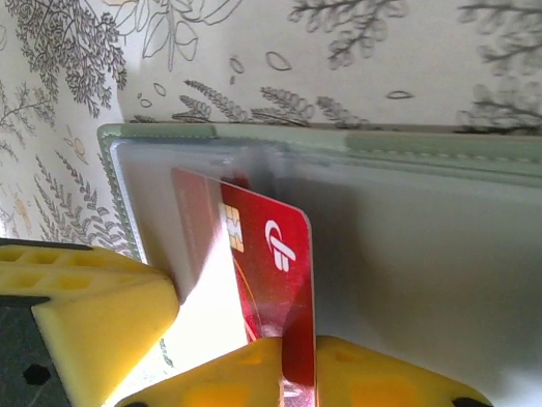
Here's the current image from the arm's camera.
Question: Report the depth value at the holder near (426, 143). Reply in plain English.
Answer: The camera is separated from the holder near (426, 143) by 7.2cm.

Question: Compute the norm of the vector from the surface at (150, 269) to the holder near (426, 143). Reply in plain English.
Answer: As the crow flies, the surface at (150, 269) to the holder near (426, 143) is 9.9cm.

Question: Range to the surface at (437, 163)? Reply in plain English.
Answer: The photo places the surface at (437, 163) at a depth of 7.2cm.

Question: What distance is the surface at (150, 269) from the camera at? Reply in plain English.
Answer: The distance from the camera to the surface at (150, 269) comes out to 13.6cm.

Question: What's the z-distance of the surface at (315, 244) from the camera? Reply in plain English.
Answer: Judging by eye, the surface at (315, 244) is 9.5cm from the camera.

